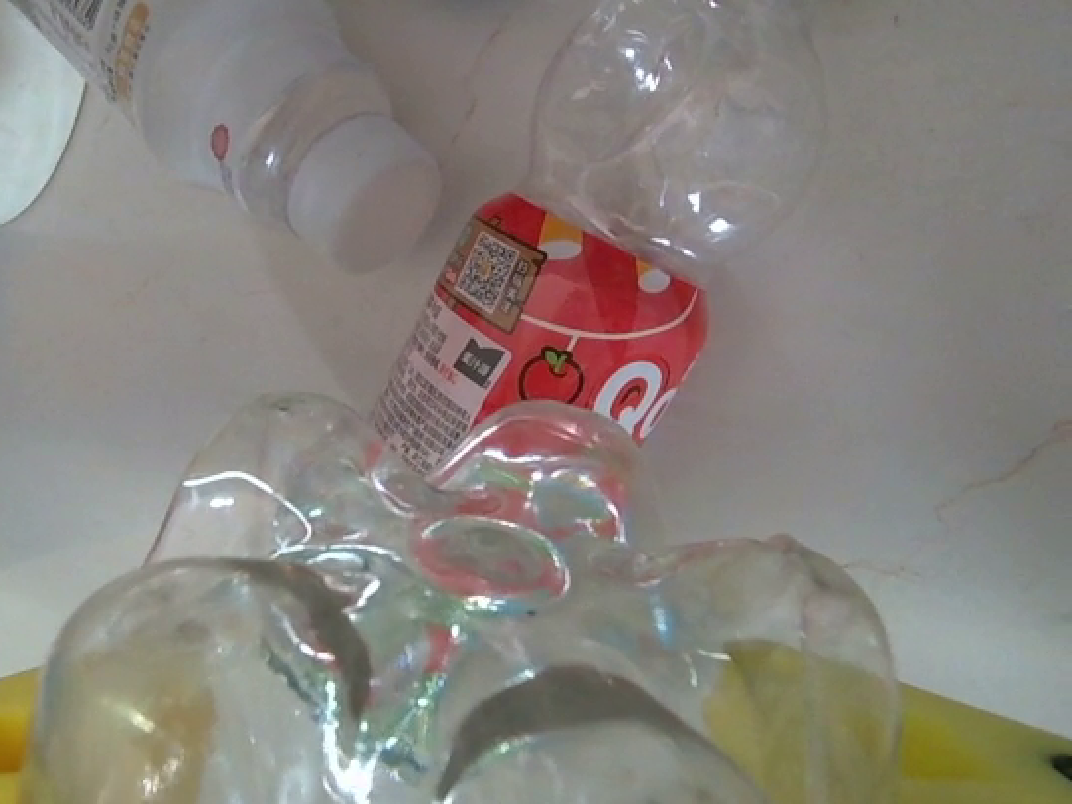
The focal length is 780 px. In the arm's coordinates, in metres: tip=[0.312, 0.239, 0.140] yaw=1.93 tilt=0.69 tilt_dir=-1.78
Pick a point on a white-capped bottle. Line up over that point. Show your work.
White-capped bottle: pixel (220, 54)
Spot straight below the gripper: (728, 479)
Offset right in the image ≈ -0.115 m
Offset up in the image ≈ 0.107 m
Image right, in the arm's axes = (cos(yaw), sin(yaw)) = (cos(1.93), sin(1.93)) = (-0.352, 0.936)
Image up, in the arm's axes = (-sin(yaw), cos(yaw)) = (-0.936, -0.352)
Move = offset right × image right + offset up × image up = -0.115 × (-0.352, 0.936) + 0.107 × (-0.936, -0.352) = (-0.060, -0.145) m
Goal = tip + move = (0.312, 0.239) + (-0.060, -0.145) = (0.252, 0.094) m
Distance to move = √((-0.060)² + (-0.145)²) = 0.157 m
Lined up to begin with (within 0.02 m)? 0.157 ≥ 0.02, so no
